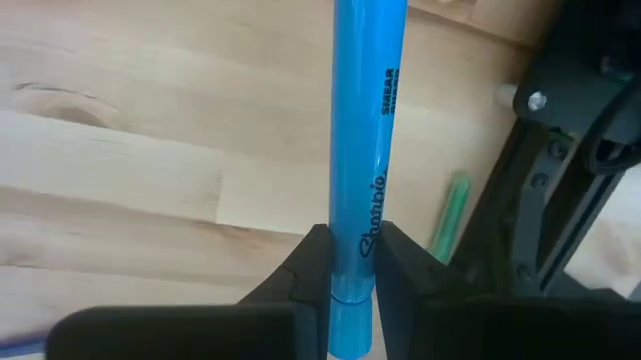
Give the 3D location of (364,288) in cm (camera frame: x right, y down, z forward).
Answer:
(1.5, 3.4, 10.4)

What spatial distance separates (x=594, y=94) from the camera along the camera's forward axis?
0.559 feet

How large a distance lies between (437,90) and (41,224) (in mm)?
233

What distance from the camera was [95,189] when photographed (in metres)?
0.175

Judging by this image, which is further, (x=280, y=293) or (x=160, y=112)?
(x=160, y=112)

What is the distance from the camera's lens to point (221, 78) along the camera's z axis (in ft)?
0.533

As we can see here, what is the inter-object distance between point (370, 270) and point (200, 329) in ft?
0.223

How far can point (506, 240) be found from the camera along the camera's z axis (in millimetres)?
196

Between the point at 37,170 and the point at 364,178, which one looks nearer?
the point at 364,178

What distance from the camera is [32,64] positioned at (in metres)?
0.147

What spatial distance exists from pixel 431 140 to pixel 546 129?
0.062 meters

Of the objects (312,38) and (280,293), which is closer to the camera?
(280,293)

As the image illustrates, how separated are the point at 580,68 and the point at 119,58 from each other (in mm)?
227

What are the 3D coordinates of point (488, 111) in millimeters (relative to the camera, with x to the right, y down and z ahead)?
(102, -43, 194)

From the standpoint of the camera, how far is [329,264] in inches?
3.07

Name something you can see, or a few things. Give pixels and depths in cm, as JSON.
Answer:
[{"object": "green marker", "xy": [447, 217], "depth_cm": 21.8}, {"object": "counter", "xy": [149, 150], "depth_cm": 17.1}, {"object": "blue marker", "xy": [365, 150], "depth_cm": 8.7}]

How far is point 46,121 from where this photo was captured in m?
0.157

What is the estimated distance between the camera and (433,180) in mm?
207
